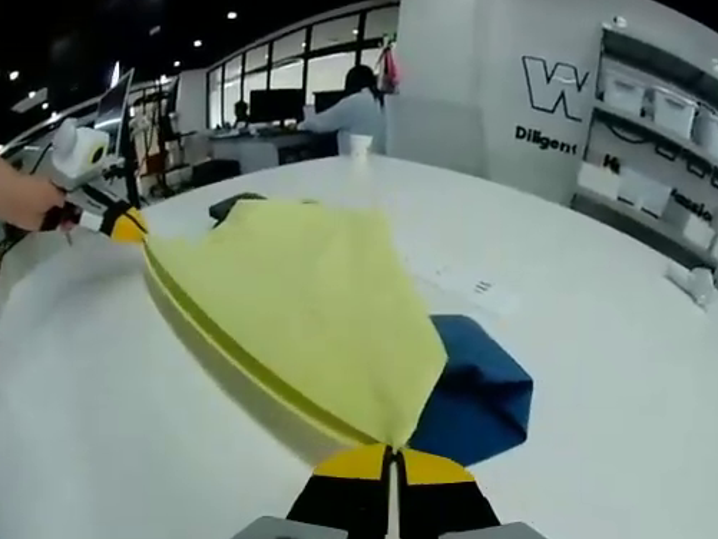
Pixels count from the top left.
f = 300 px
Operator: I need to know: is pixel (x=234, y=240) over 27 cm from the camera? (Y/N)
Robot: Y.
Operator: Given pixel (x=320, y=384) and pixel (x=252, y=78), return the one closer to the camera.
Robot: Pixel (x=320, y=384).
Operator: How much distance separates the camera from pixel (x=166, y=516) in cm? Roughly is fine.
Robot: Approximately 10 cm.
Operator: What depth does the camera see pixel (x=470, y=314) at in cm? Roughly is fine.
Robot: Approximately 26 cm.
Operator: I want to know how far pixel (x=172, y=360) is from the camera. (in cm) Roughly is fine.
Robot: Approximately 20 cm.
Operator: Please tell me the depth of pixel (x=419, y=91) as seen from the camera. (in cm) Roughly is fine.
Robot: Approximately 225 cm.
